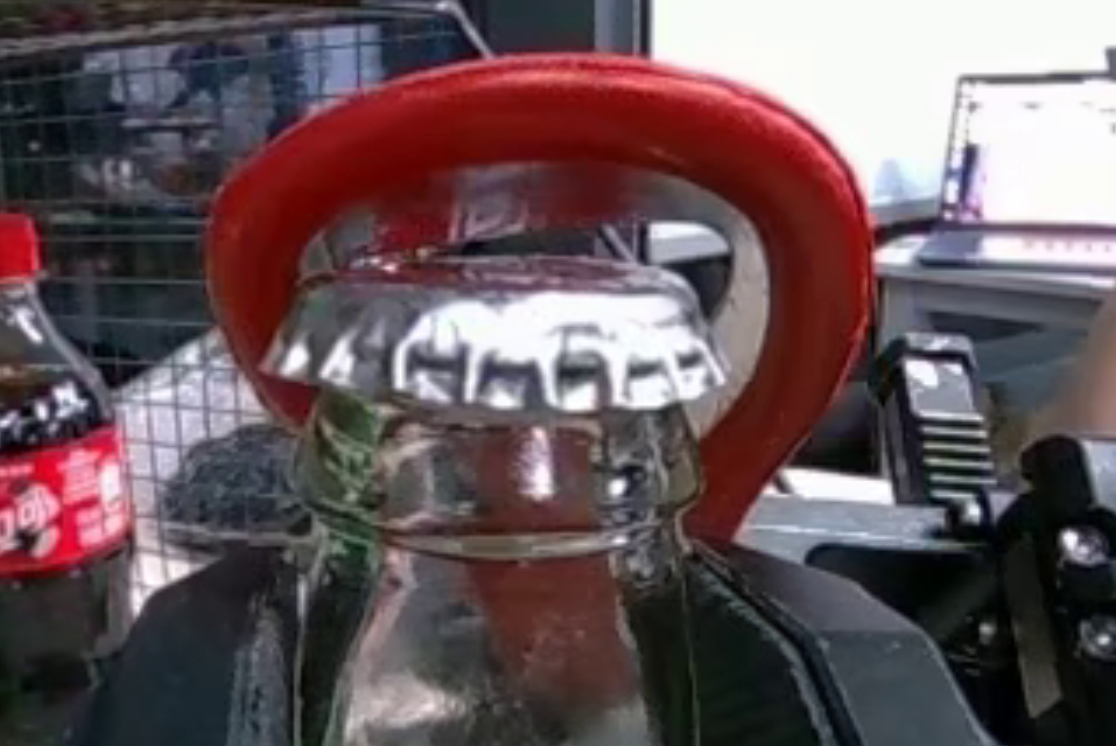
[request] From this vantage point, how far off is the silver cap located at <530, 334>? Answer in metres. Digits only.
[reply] 0.082
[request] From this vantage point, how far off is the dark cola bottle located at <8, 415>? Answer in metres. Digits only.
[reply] 0.371
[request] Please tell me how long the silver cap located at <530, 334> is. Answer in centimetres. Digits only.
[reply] 2.7
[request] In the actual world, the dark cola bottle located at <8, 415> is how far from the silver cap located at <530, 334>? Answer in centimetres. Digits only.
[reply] 30.9
